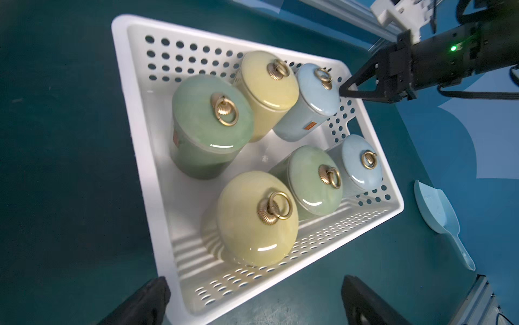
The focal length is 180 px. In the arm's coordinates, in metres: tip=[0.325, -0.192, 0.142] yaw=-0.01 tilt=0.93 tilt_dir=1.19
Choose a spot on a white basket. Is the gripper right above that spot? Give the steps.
White basket: at (211, 285)
Going straight down, the gripper lands at: (206, 264)
Error right in the image: about 0.003 m
Error up in the image: about -0.016 m
Image right, in the arm's axes = (cos(yaw), sin(yaw)) = (cos(-0.01), sin(-0.01)) = (1.000, -0.010)
Image up, in the arm's axes = (-sin(yaw), cos(yaw)) = (0.010, 1.000)
Move = error right * image right + error up * image up = 0.003 * (1.000, -0.010) + (-0.016) * (0.010, 1.000) = (0.003, -0.016) m
New position = tip + move = (0.325, -0.192) + (0.003, -0.016) = (0.328, -0.208) m
Length of the move = sqrt(0.003^2 + (-0.016)^2) = 0.016 m
Lined up (within 0.02 m)? 0.016 < 0.02, so yes
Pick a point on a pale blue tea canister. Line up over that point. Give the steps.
Pale blue tea canister: at (314, 109)
Going straight down, the gripper lands at: (206, 264)
Error right in the image: about 0.108 m
Error up in the image: about 0.178 m
Image right, in the arm's axes = (cos(yaw), sin(yaw)) = (cos(-0.01), sin(-0.01)) = (1.000, -0.010)
Image up, in the arm's axes = (-sin(yaw), cos(yaw)) = (0.010, 1.000)
Move = error right * image right + error up * image up = 0.108 * (1.000, -0.010) + 0.178 * (0.010, 1.000) = (0.110, 0.177) m
New position = tip + move = (0.325, -0.192) + (0.110, 0.177) = (0.435, -0.015) m
Length of the move = sqrt(0.110^2 + 0.177^2) = 0.208 m
Already lined up (within 0.02 m)? 0.208 >= 0.02, so no
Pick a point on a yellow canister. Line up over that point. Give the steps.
Yellow canister: at (265, 80)
Going straight down, the gripper lands at: (206, 264)
Error right in the image: about 0.028 m
Error up in the image: about 0.177 m
Image right, in the arm's axes = (cos(yaw), sin(yaw)) = (cos(-0.01), sin(-0.01)) = (1.000, -0.010)
Image up, in the arm's axes = (-sin(yaw), cos(yaw)) = (0.010, 1.000)
Move = error right * image right + error up * image up = 0.028 * (1.000, -0.010) + 0.177 * (0.010, 1.000) = (0.030, 0.177) m
New position = tip + move = (0.325, -0.192) + (0.030, 0.177) = (0.355, -0.015) m
Length of the move = sqrt(0.030^2 + 0.177^2) = 0.180 m
Already lined up (within 0.02 m)? 0.180 >= 0.02, so no
